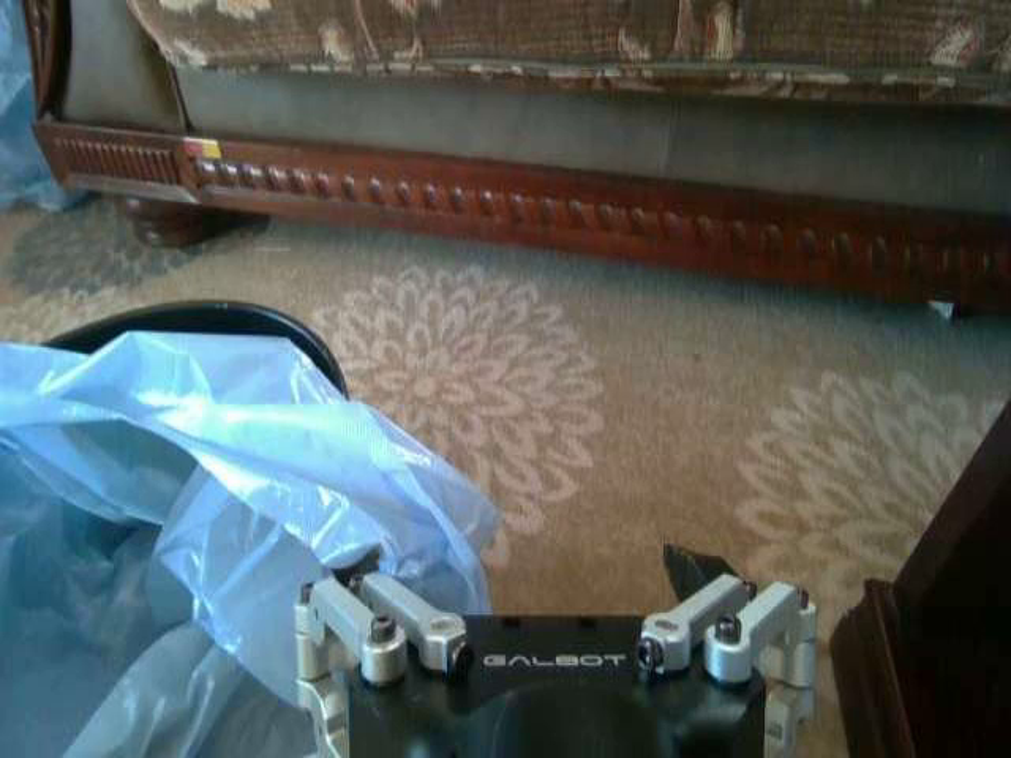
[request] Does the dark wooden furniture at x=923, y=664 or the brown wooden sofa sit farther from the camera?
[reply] The brown wooden sofa
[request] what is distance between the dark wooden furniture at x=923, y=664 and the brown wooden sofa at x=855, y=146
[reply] 41.8 cm
